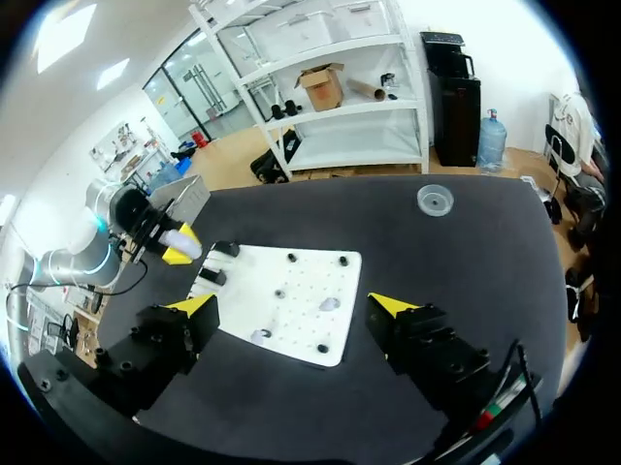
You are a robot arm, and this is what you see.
Input: Of the two, pixel x=414, y=176 and the board at pixel x=302, y=276, which one is farther back?
Output: pixel x=414, y=176
Input: Of the two, pixel x=451, y=123 and the dish at pixel x=436, y=201, which one is farther back?
Output: pixel x=451, y=123
Input: Of the two, pixel x=258, y=243 and pixel x=438, y=163, which one is farther back?
Output: pixel x=438, y=163
Input: Of the two, pixel x=222, y=233 and pixel x=274, y=75, which one is farther back?
Output: pixel x=274, y=75
Input: depth from camera for pixel x=284, y=164
Output: 1.685 m
Input: If I drew a straight line from the board at pixel x=302, y=276 to the dish at pixel x=436, y=201, how long would it be?
Output: 0.250 m
Input: Please compute the straight-line distance between pixel x=414, y=176 and pixel x=258, y=243.
Output: 0.321 m
